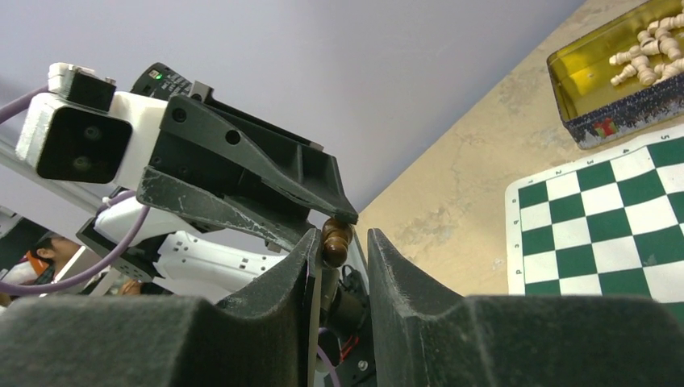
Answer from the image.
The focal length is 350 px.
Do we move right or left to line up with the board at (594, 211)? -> right
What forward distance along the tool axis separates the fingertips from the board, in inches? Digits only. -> 6.0
